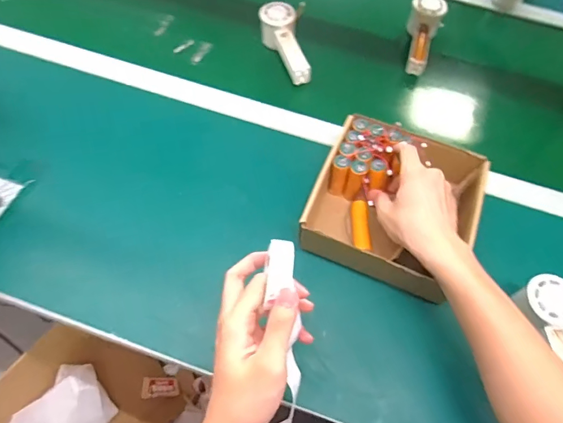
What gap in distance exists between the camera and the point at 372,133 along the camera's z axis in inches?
21.88

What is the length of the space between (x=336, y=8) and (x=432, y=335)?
0.70 metres

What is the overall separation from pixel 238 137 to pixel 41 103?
0.975ft

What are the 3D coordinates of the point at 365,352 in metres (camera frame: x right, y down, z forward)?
(0.099, 0.165, 0.497)

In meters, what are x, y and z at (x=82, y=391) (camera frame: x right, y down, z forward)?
(-0.376, 0.341, 0.838)

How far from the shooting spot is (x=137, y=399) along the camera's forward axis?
1045mm

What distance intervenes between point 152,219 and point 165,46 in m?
0.30

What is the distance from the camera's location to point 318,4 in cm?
89.8

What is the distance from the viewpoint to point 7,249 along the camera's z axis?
578mm

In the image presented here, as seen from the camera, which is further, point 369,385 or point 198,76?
point 198,76

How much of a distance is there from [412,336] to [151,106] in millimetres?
511

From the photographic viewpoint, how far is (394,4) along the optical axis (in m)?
0.81

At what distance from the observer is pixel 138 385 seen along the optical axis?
1058 mm

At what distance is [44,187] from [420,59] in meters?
0.61

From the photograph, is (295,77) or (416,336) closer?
(416,336)

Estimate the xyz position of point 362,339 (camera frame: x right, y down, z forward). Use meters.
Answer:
(0.097, 0.151, 0.502)

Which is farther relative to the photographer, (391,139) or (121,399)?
(121,399)

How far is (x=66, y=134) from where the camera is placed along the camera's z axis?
25.19 inches

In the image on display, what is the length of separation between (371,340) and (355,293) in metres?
0.06

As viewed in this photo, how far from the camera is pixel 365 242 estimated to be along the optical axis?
0.54m

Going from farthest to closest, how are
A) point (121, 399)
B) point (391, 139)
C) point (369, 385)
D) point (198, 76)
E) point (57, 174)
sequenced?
point (121, 399) → point (198, 76) → point (57, 174) → point (391, 139) → point (369, 385)

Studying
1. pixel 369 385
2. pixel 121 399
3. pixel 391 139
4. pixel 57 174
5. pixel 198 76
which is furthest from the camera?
pixel 121 399

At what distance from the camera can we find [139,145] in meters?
0.67
